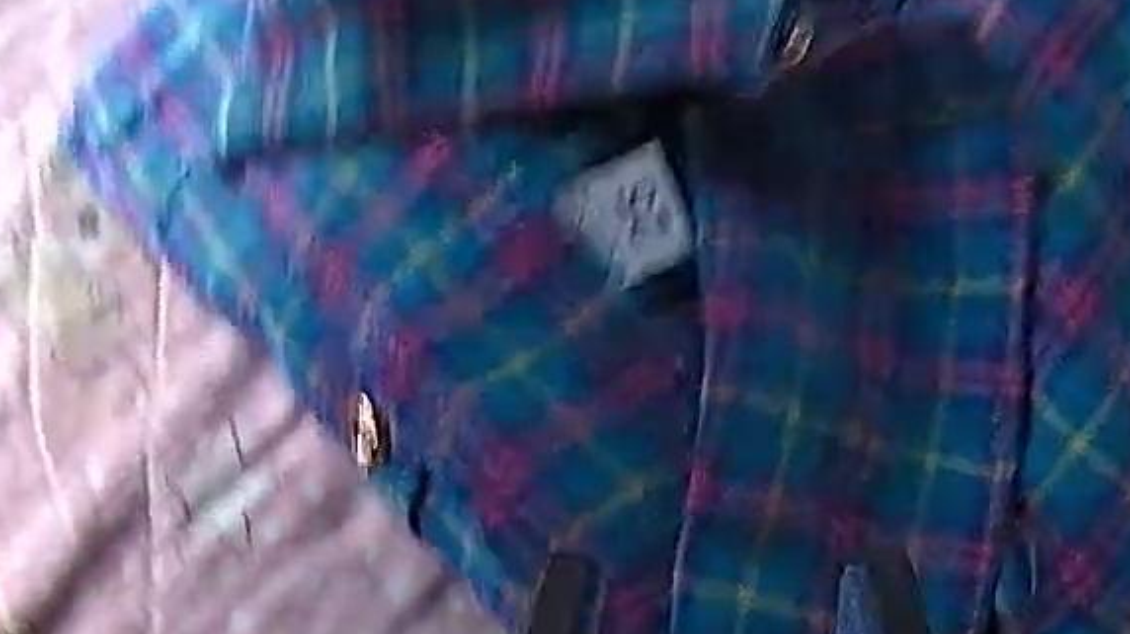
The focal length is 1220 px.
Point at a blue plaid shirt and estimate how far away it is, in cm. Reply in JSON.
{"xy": [1083, 117], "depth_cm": 19.0}
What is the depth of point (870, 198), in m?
0.190
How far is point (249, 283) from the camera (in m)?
0.201
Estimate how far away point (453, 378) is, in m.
0.184
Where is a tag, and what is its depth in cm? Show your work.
Pixel: (621, 206)
Endpoints: (600, 164), (655, 274)
Span in the image = √((655 - 600)² + (274 - 164)²) = 123 px
Physical span ≈ 2.0 cm
Distance = focal length · physical span / span in the image = 1220 · 2.0 / 123 = 19.8 cm
